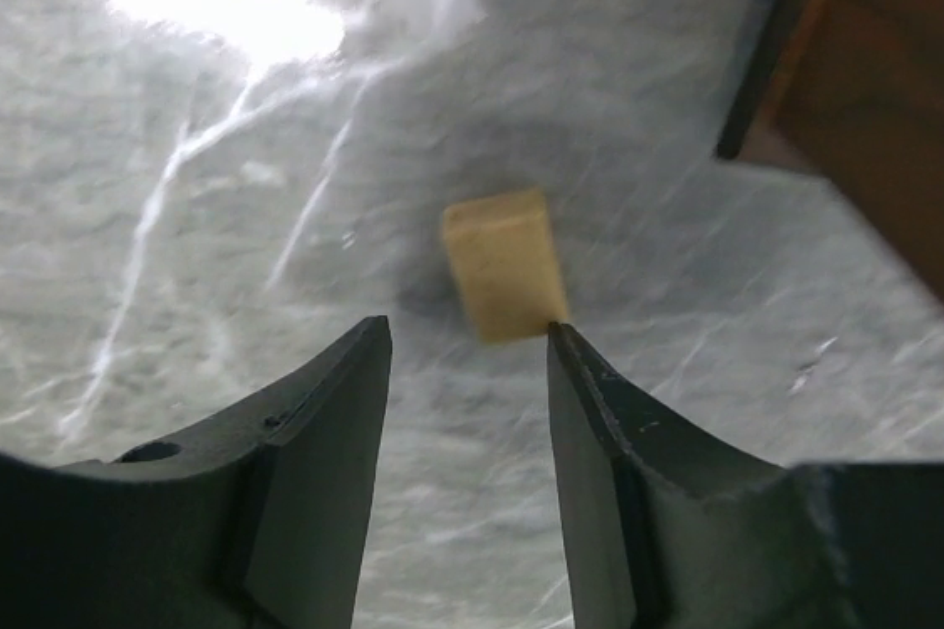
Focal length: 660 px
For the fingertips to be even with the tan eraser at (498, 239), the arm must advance 8 millimeters.
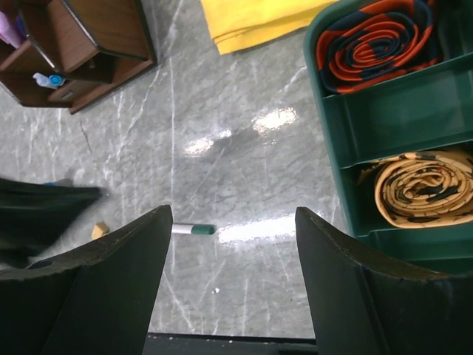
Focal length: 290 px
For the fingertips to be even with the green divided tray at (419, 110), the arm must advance 141 millimeters.
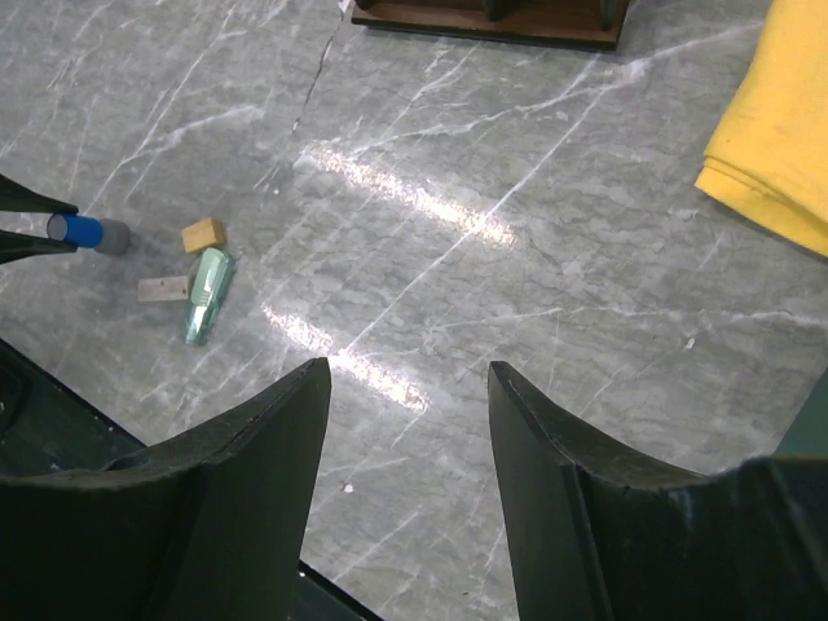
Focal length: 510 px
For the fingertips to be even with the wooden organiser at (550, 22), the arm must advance 285 millimeters.
